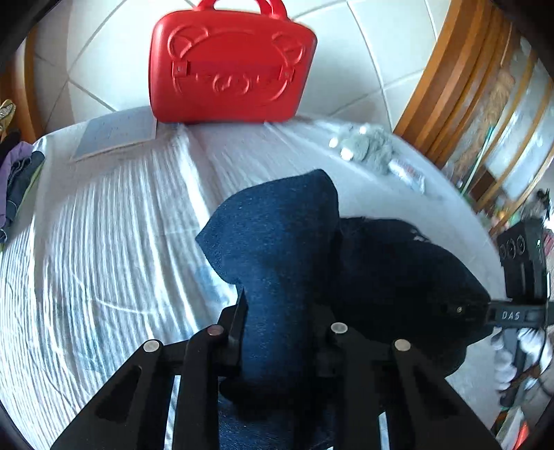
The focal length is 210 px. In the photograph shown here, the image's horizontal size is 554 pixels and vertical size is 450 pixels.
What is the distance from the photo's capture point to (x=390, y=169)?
412 mm

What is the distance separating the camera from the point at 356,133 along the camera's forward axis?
38.1cm

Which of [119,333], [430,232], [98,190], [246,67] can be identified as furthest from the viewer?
[430,232]

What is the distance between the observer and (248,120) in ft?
1.217

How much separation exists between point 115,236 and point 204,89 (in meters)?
0.265

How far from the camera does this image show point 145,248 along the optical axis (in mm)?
192

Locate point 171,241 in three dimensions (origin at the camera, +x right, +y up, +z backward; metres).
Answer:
(-0.110, -0.006, -0.204)

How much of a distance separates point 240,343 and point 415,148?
3.588 ft

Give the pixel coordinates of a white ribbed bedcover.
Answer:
(104, 249)

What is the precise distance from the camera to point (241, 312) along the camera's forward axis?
92 mm

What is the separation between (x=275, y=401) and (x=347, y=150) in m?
0.413

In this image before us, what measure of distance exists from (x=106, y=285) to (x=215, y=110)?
32.3 cm

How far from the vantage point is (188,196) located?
0.797 feet

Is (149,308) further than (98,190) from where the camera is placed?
No

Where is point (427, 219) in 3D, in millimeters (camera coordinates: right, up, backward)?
(300, 31, -351)

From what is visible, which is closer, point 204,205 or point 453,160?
point 204,205

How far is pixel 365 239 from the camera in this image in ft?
0.616

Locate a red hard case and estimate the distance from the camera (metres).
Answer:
(232, 66), 0.259 metres

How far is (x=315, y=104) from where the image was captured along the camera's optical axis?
2.238 feet
